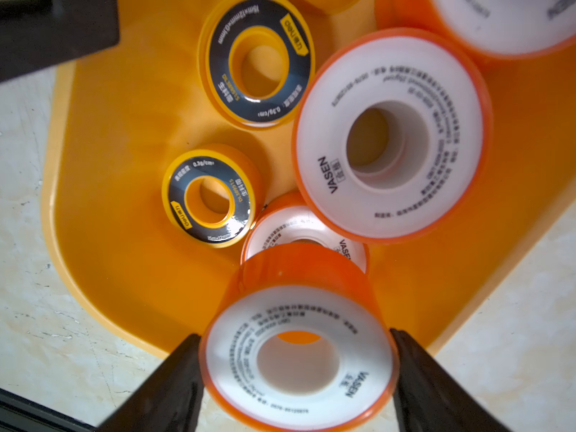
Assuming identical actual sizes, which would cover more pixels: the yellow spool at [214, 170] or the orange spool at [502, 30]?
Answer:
The orange spool.
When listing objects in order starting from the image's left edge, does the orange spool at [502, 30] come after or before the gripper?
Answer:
After.
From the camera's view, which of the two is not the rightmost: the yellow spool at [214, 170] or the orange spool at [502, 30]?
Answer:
The yellow spool.
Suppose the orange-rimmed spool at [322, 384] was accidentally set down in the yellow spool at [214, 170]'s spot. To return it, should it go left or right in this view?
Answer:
Right.
